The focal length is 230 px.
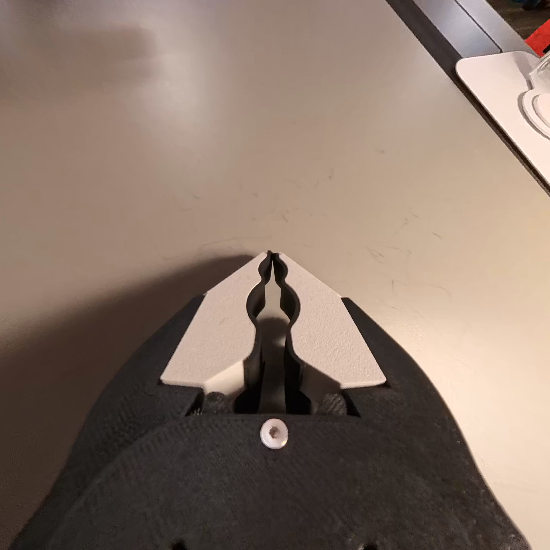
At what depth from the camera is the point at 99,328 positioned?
0.14 metres

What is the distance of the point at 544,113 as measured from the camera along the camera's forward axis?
263 mm

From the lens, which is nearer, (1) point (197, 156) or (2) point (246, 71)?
(1) point (197, 156)

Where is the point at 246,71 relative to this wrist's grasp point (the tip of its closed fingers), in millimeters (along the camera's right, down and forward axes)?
(-26, -182, 68)

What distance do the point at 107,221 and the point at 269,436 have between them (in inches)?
6.62

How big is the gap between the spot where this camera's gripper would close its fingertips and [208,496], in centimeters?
12.5

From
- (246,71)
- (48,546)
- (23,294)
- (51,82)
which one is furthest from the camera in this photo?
(246,71)

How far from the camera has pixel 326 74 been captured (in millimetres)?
241

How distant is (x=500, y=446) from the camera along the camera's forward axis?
0.15 metres

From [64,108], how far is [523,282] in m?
0.40

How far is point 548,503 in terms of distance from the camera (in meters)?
0.14

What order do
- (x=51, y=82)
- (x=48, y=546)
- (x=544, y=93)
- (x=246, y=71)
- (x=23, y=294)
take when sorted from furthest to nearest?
(x=544, y=93) → (x=246, y=71) → (x=51, y=82) → (x=23, y=294) → (x=48, y=546)

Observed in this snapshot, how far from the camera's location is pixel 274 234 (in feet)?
0.57

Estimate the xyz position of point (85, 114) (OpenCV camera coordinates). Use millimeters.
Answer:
(-146, -124, 178)

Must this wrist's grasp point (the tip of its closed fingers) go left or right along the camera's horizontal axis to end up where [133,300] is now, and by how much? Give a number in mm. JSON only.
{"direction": "left", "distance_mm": 86}

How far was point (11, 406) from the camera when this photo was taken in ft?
0.38

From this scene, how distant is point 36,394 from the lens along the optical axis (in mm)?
120

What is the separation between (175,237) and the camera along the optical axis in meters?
0.16

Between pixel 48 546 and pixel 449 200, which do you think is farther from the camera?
pixel 449 200

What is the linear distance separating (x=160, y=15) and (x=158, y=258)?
0.26m

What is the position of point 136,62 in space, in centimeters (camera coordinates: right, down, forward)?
(-12.2, -18.7, 20.3)

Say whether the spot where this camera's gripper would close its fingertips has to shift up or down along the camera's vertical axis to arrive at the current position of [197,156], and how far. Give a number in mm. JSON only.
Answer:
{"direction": "up", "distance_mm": 81}

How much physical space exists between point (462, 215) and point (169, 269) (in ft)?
0.83

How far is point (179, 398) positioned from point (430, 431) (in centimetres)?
6.3

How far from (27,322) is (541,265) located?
1.270 feet

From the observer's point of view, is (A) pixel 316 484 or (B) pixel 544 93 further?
(B) pixel 544 93

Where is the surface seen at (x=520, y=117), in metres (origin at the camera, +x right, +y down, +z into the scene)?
(0.284, -0.182, 0.267)
